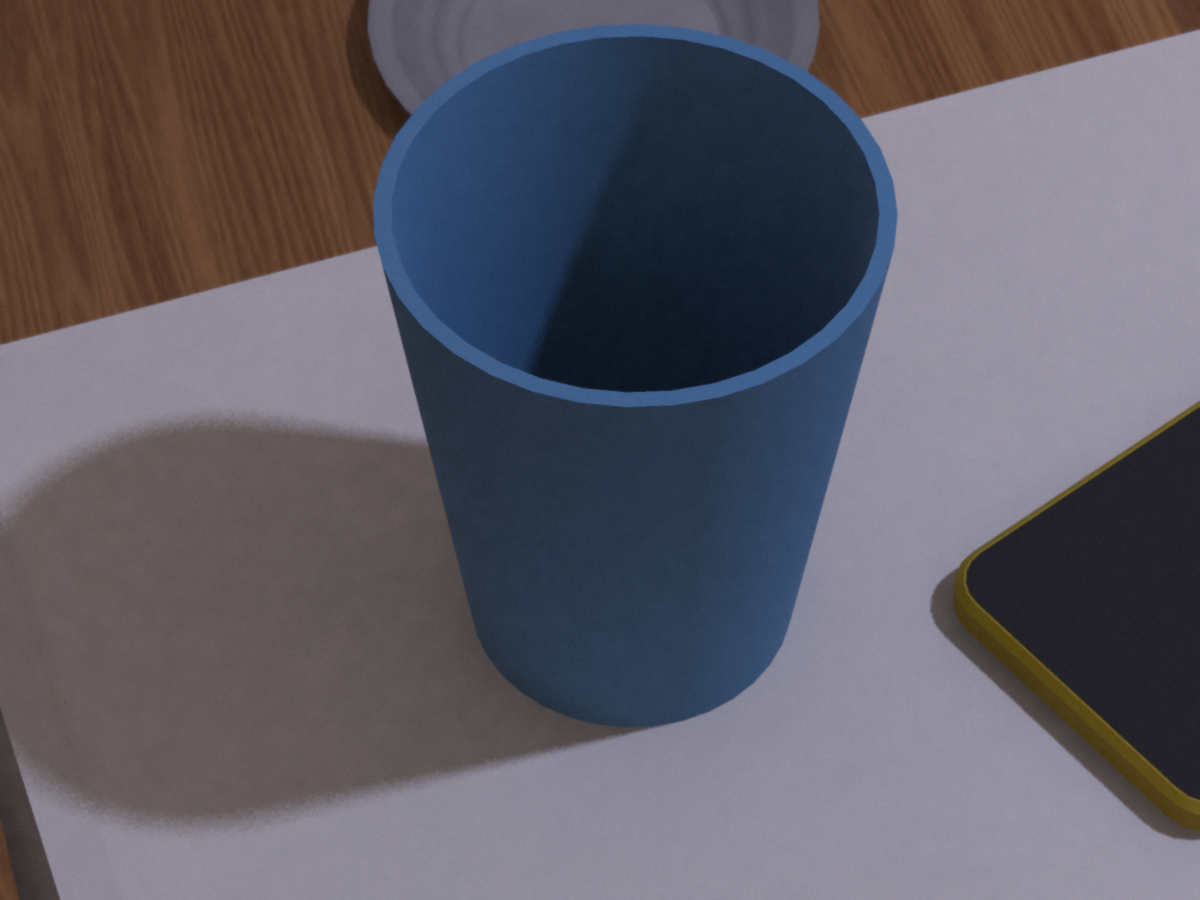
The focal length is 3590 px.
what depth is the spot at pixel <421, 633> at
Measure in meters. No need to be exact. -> 0.67 metres
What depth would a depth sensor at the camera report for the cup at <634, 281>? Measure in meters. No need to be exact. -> 0.65 metres
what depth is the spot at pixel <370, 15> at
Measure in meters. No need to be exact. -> 1.44 metres
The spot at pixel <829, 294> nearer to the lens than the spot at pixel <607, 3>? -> yes
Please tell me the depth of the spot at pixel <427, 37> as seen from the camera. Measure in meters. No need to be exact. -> 1.45 metres
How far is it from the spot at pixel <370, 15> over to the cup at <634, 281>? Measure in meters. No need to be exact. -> 0.81 metres
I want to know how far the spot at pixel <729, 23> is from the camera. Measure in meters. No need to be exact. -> 1.46 metres
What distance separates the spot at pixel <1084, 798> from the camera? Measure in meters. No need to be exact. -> 0.64 metres
